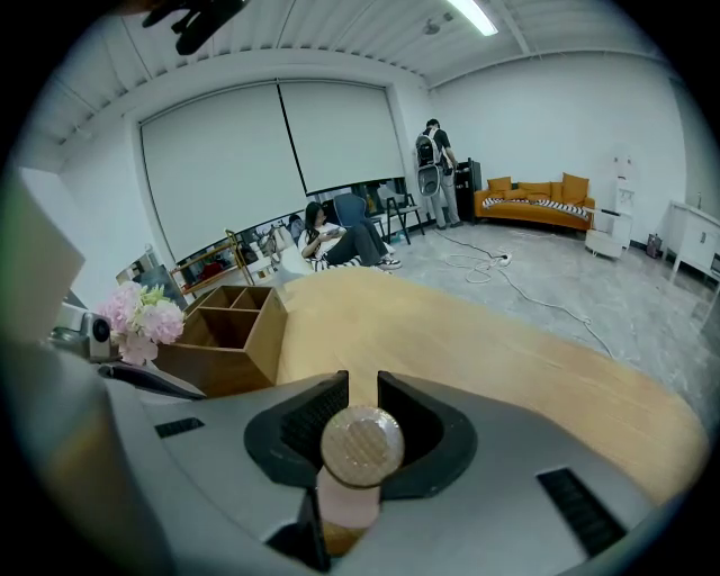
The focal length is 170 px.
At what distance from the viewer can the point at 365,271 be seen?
0.49m

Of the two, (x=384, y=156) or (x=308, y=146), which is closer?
(x=308, y=146)

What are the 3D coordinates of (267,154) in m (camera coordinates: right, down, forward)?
(-1.108, -1.564, 1.512)

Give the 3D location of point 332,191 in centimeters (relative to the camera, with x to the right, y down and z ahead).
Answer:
(-40.7, -132.1, 210.1)

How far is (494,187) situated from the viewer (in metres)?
2.14

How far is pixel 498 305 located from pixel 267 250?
211.5 cm

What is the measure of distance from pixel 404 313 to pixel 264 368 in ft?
0.75

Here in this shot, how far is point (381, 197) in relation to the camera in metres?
2.11

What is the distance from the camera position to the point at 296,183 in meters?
1.81

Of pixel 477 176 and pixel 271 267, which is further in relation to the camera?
pixel 477 176

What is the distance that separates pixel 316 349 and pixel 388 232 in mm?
2256

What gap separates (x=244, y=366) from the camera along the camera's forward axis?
0.17 m

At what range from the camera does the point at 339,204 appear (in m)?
2.00

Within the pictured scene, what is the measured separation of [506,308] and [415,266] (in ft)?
2.84

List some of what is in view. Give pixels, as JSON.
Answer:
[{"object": "seated person", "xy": [338, 239]}, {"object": "container", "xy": [361, 447]}, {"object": "loose cable", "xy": [529, 295]}, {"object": "standing person", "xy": [434, 158]}, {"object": "orange sofa", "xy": [538, 194]}]

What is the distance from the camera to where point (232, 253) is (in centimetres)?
162.5

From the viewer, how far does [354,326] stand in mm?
283

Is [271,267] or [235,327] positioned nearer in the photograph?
[235,327]
